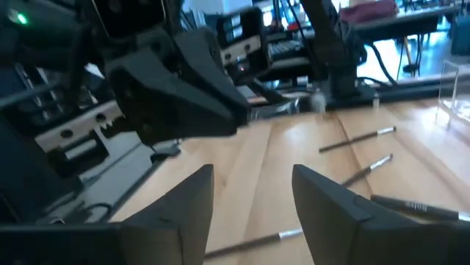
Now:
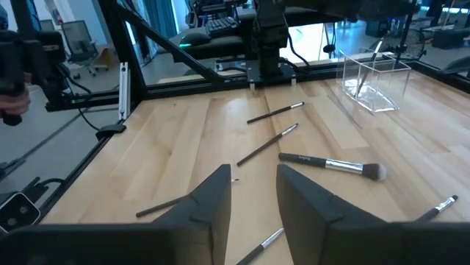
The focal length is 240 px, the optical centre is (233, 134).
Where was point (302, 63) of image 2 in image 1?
[387, 82]
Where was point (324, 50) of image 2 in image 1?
[405, 70]
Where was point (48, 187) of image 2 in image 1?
[91, 213]
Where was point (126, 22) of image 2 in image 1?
hidden
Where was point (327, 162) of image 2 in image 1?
[461, 217]
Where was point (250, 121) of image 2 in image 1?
[323, 149]
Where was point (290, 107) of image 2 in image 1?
[376, 134]
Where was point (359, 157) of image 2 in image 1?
out of view
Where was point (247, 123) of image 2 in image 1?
[320, 151]
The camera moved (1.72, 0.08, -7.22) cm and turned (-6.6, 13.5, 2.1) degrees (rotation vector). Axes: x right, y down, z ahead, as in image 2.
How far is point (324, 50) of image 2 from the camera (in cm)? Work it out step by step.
Match in image 1: (405, 70)
Lens distortion: small
With the camera's turn undone = (405, 70) rotated by (6.6, -13.5, -2.1) degrees = (332, 45)
Parallax in x = 332 - 324 = 8 px, too small to triangulate
Depth by eye ~ 127.8 cm
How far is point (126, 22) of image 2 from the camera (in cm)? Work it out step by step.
Match in image 1: hidden, so can't triangulate
Depth by eye ~ 57.3 cm
